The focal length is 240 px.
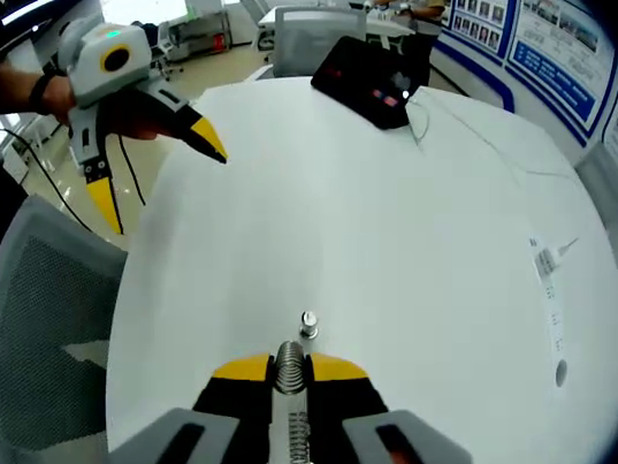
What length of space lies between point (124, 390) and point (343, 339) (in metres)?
0.239

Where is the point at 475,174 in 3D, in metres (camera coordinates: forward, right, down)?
(0.330, 0.283, -0.099)

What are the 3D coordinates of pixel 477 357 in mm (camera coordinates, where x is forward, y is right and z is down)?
(185, 182, 129)

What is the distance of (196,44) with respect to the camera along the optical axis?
284.4 centimetres

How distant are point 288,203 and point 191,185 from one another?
0.143 metres

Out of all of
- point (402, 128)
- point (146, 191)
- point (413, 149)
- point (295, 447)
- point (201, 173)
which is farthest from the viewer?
point (146, 191)

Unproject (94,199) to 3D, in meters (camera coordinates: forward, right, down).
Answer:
(0.128, -0.160, -0.027)

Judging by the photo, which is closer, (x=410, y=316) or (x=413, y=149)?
(x=410, y=316)

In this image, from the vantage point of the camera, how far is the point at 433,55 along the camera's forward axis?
2.483 metres

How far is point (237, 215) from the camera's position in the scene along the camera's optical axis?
0.909 ft

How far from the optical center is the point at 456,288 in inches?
8.99

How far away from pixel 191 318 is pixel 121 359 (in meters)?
0.106

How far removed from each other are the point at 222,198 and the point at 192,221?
4.8 cm

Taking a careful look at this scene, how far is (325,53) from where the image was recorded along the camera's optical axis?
3.133 ft

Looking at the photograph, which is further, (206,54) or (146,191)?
(206,54)

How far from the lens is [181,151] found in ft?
1.155

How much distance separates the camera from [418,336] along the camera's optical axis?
0.203m

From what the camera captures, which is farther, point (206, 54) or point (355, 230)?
point (206, 54)

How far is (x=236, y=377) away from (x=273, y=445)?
0.149m

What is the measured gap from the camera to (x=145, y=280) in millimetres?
229

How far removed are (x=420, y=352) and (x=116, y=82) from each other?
1.218 ft

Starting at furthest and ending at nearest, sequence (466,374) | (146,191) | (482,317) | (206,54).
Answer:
(206,54), (146,191), (482,317), (466,374)

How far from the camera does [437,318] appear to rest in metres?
0.212
